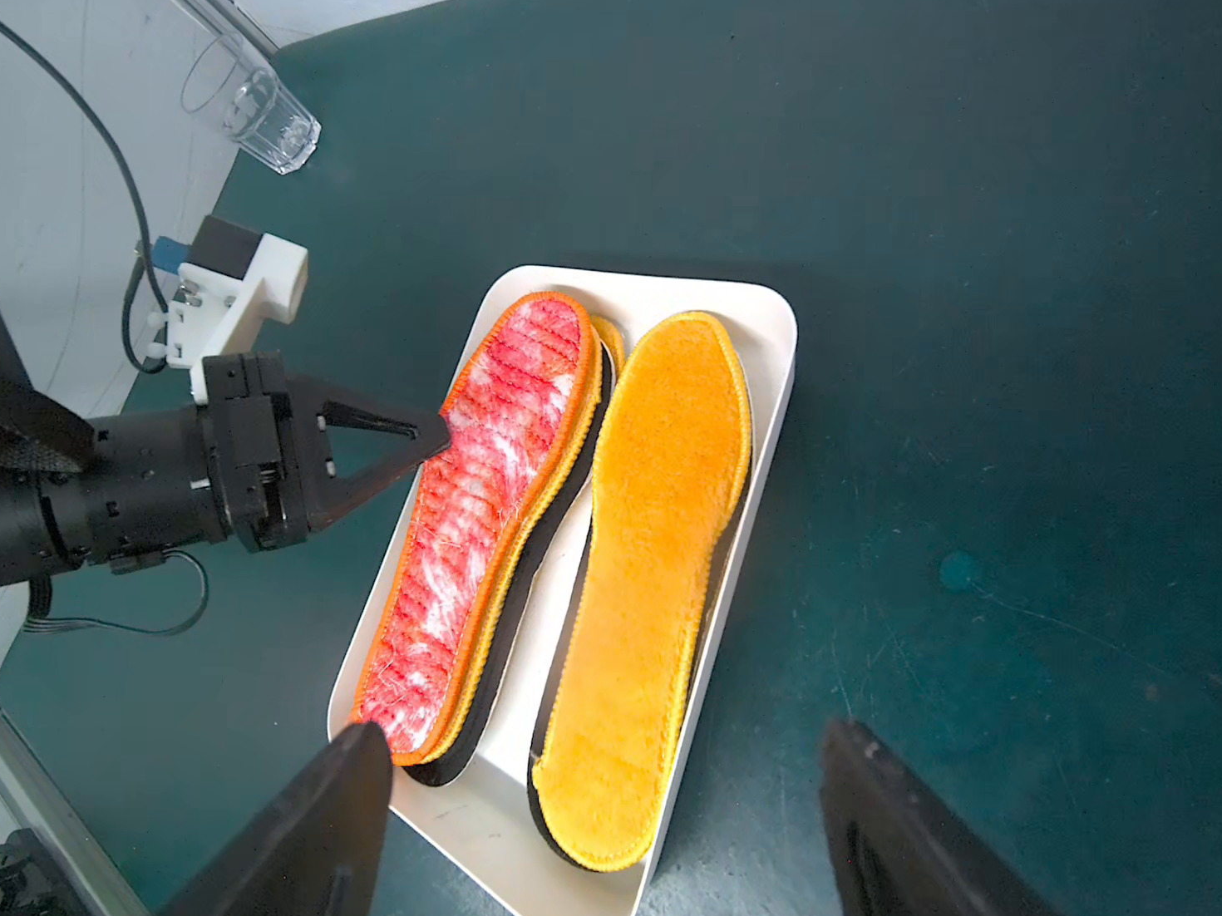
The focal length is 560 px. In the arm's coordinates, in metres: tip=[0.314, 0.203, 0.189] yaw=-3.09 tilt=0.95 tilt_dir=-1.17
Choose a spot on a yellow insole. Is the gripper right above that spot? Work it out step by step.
Yellow insole: pixel (675, 436)
Spot straight below the gripper: (760, 730)
Error right in the picture: about -0.020 m
Error up in the picture: about 0.120 m
Picture right, in the arm's axes = (cos(yaw), sin(yaw)) = (cos(-3.09), sin(-3.09)) = (-0.999, -0.052)
Picture up, in the arm's axes = (-sin(yaw), cos(yaw)) = (0.052, -0.999)
Move = error right * picture right + error up * picture up = -0.020 * (-0.999, -0.052) + 0.120 * (0.052, -0.999) = (0.026, -0.119) m
Goal = tip + move = (0.314, 0.203) + (0.026, -0.119) = (0.340, 0.084) m
Distance to move = sqrt(0.026^2 + (-0.119)^2) = 0.122 m
Lined up (within 0.02 m)? 0.122 >= 0.02, so no
